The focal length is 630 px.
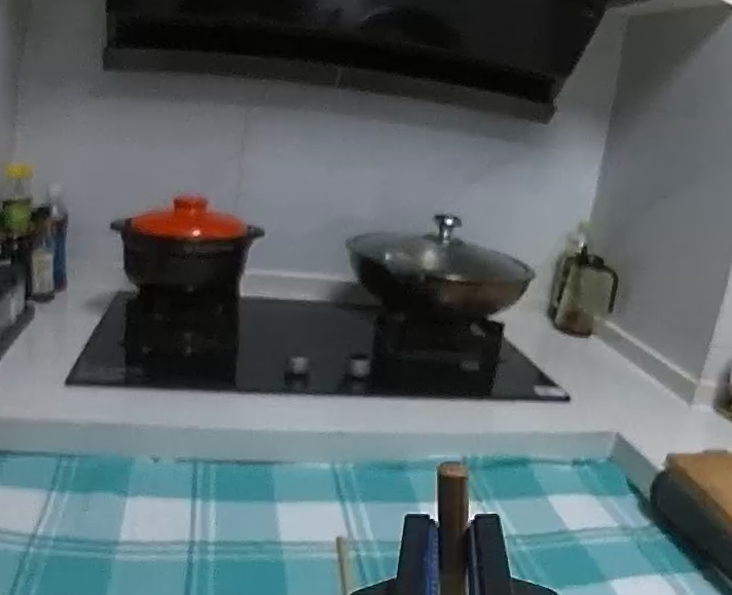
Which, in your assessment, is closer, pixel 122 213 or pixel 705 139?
pixel 705 139

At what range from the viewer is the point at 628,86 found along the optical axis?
1.254 m

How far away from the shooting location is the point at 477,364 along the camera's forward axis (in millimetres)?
1038

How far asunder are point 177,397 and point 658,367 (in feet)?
2.738

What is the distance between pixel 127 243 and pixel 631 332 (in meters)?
0.946

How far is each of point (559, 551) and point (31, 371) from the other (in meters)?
0.733

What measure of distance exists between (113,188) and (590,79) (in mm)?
1027

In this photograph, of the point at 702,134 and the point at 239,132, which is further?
the point at 239,132

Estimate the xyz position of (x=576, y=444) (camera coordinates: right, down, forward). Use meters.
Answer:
(0.296, 0.206, 0.844)

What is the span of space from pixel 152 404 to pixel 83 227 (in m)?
0.584

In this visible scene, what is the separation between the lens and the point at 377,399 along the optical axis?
2.853 ft

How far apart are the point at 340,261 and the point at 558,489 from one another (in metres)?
0.702

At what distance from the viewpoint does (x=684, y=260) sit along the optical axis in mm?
1048

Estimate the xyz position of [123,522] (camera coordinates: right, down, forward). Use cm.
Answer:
(-26.3, 22.9, 61.0)

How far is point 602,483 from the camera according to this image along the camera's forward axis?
0.814 meters

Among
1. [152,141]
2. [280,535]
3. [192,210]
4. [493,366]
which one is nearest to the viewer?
[280,535]

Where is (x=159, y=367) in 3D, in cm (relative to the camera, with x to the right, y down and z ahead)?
(-29.1, 9.2, 85.6)

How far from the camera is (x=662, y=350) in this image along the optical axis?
43.03 inches

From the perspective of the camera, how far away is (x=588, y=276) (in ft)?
4.161

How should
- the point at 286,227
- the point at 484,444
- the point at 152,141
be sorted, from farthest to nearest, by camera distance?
the point at 286,227 → the point at 152,141 → the point at 484,444

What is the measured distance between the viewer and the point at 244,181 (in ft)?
4.045

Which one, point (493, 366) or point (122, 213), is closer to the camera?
point (493, 366)

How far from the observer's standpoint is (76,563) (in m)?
0.537
